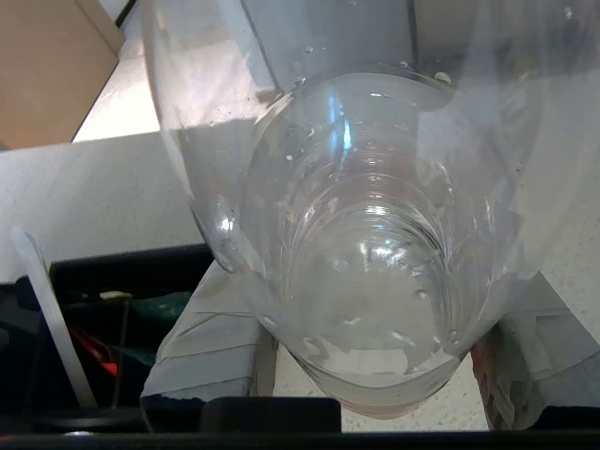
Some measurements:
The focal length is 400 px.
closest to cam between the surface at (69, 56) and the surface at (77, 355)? The surface at (77, 355)
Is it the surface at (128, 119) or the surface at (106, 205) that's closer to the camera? The surface at (106, 205)
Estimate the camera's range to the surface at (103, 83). About 2.48 metres
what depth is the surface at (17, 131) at About 1.96 metres
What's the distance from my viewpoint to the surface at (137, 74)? About 2.55 metres
